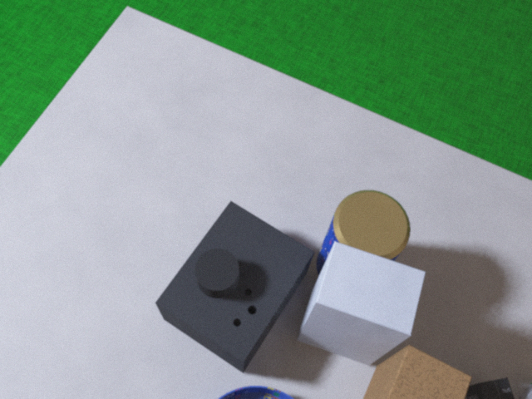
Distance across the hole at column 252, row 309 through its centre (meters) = 0.008
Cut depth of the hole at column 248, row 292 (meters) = 0.006
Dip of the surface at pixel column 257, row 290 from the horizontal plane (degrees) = 0
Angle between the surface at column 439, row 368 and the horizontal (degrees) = 0
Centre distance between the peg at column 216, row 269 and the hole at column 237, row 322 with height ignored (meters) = 0.044
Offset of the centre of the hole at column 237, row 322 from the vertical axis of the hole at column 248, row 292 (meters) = 0.029
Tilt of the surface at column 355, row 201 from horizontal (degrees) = 1
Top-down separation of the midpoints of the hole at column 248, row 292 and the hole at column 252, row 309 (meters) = 0.016
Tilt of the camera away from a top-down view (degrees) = 25
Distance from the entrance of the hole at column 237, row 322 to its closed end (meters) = 0.007
